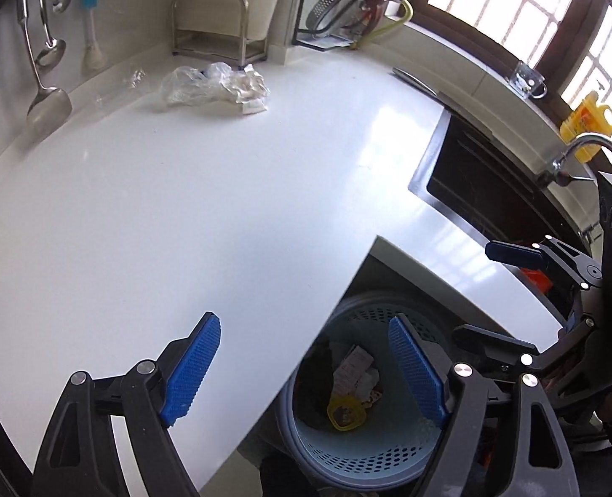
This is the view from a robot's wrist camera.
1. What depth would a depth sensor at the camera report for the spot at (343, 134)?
34.4 cm
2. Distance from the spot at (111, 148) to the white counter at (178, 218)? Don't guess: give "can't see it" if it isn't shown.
18.1 cm
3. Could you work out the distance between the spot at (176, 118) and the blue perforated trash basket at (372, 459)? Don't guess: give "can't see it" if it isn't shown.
57.3 cm
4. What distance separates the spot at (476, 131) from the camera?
48.9 cm
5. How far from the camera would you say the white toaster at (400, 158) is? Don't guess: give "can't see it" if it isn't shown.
can't see it
